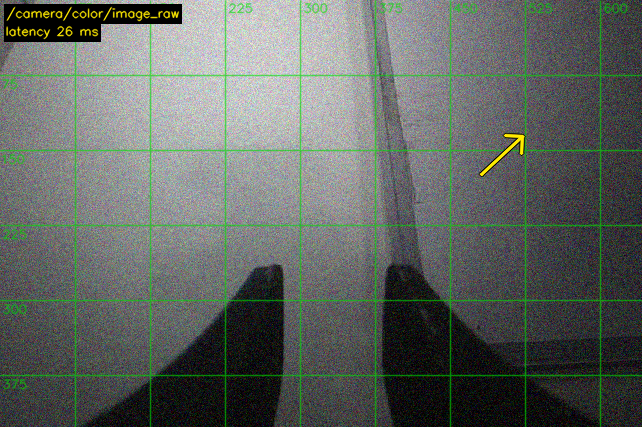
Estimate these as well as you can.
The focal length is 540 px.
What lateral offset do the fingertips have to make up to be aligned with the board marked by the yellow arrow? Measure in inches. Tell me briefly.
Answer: Should be 5.5 inches right.
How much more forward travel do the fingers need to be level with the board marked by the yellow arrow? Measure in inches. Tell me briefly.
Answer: 10.9 inches in the pointing direction.
